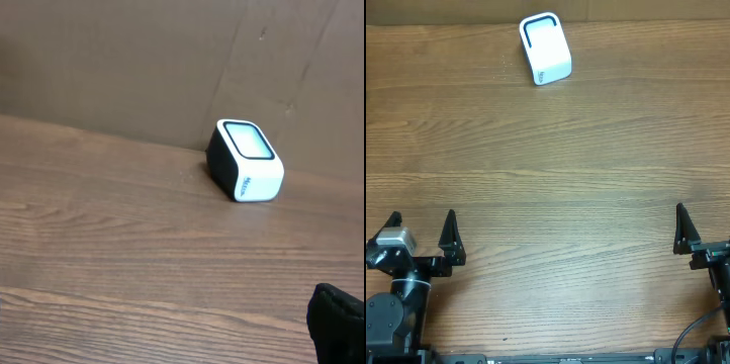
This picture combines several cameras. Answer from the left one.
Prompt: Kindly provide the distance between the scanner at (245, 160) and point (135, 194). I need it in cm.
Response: Looks like 17.1 cm.

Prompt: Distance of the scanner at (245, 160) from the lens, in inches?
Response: 19.6 in from the camera.

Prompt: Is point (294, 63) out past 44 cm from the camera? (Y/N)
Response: Y

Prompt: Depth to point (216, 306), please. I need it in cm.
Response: It's 32.5 cm away.

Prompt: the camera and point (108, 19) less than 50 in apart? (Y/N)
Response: Y

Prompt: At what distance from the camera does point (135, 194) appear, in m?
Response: Approximately 0.454 m.

